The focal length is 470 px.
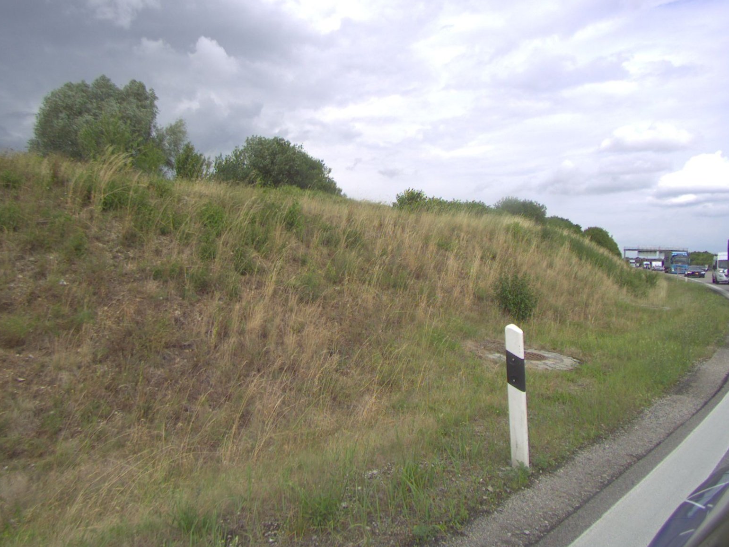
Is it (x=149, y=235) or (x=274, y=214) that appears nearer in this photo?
(x=149, y=235)

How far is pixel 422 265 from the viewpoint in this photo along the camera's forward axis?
1152 centimetres

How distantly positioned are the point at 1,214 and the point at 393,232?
363 inches

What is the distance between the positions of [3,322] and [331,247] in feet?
21.2

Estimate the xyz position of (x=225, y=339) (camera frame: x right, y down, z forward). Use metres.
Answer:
(-1.84, 0.85, 6.11)

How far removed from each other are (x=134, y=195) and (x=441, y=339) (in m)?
5.73

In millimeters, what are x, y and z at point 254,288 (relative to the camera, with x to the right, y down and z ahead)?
(-1808, 233, 7561)

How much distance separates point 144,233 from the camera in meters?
7.13

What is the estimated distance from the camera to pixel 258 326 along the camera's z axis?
21.8ft

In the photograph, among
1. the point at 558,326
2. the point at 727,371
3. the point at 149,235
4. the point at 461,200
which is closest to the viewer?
the point at 149,235

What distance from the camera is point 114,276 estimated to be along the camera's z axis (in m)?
6.19

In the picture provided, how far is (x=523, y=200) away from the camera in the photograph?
7207 centimetres

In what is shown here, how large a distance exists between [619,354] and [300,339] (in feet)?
18.9

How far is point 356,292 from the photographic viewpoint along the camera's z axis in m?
8.88

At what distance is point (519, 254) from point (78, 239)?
14.2 meters

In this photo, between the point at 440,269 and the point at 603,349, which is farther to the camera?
the point at 440,269

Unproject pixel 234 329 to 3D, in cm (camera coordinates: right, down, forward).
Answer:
(-180, 74, 638)

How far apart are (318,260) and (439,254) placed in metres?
4.70

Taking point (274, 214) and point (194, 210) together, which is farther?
point (274, 214)

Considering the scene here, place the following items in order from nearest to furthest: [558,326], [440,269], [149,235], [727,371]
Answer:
[149,235] < [727,371] < [558,326] < [440,269]

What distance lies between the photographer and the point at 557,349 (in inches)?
367

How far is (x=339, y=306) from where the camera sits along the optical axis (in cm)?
837

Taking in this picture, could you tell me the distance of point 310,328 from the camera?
7.23 m
